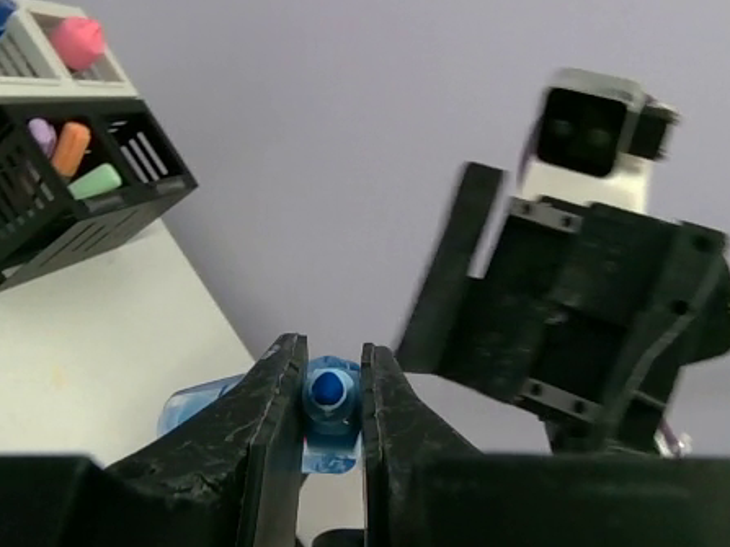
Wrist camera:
What's the camera depth reading for pixel (x=79, y=152)? -> 55.8cm
Along the viewing direction, how far away is pixel (x=673, y=231)? -> 27.2cm
Which is the far one, pixel (x=0, y=444) or pixel (x=335, y=103)? -> pixel (x=335, y=103)
farther from camera: pixel (x=302, y=154) than pixel (x=136, y=159)? -> yep
